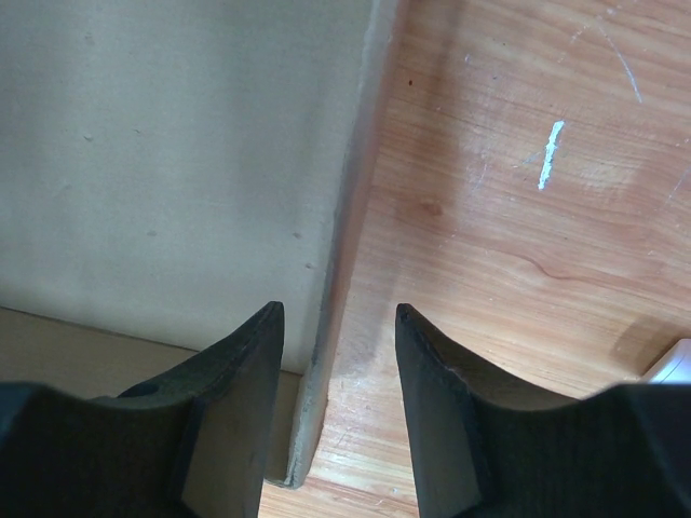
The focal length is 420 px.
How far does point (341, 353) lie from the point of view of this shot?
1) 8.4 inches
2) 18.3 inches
1)
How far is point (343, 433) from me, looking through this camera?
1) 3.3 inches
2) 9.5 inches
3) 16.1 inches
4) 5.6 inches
2)
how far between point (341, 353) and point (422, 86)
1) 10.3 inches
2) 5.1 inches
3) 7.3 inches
2)
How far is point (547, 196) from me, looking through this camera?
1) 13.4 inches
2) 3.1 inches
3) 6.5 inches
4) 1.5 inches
3)
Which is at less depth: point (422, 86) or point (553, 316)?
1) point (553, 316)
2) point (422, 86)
2)
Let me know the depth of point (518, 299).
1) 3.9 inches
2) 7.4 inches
2)
